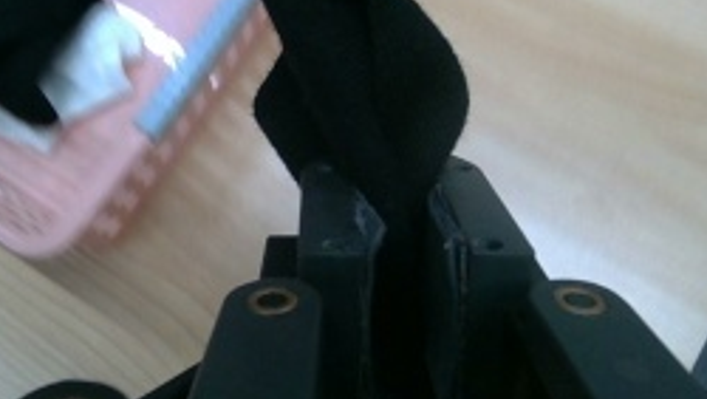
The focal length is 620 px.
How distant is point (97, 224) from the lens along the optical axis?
281 millimetres

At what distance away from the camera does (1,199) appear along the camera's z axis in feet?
1.035

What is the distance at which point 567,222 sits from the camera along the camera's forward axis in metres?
0.322

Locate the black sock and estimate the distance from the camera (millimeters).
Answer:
(371, 83), 96 millimeters

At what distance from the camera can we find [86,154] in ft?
1.069

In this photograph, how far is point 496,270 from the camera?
0.078 metres

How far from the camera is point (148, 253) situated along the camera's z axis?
31.9 centimetres

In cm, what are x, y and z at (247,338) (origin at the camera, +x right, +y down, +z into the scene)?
(-1.1, 1.5, 6.6)

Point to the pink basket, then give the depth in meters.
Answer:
(103, 188), 0.241 meters

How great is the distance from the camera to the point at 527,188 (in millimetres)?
325

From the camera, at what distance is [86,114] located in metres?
0.328

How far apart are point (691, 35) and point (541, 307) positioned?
329 millimetres

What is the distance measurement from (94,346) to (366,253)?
27.6 cm

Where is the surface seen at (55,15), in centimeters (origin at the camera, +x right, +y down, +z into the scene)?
(-15.6, -9.6, 31.1)

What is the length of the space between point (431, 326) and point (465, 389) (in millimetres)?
11

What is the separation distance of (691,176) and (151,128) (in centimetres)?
27.1

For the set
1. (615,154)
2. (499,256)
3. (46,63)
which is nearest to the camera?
(499,256)

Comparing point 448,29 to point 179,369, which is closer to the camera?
point 179,369

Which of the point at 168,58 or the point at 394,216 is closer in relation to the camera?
the point at 394,216
